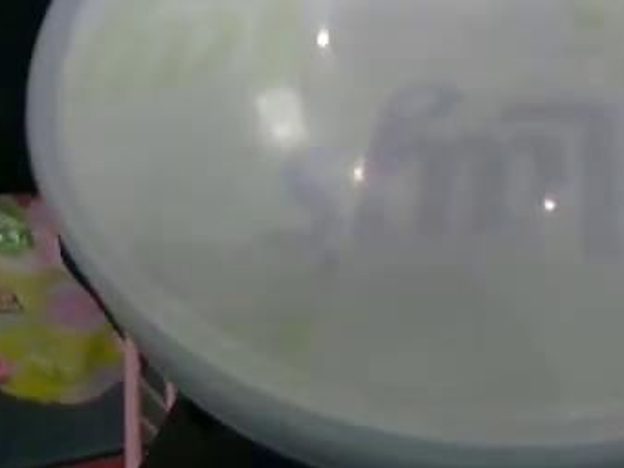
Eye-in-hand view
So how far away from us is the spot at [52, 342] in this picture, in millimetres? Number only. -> 465
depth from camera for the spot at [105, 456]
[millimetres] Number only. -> 502
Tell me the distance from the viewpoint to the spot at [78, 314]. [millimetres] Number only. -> 449
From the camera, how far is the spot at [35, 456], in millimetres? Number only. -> 506
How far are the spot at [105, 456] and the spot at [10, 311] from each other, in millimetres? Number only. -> 149
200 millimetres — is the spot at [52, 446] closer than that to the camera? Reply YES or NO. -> NO
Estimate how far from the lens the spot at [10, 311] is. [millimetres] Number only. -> 442
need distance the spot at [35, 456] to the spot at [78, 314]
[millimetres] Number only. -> 150
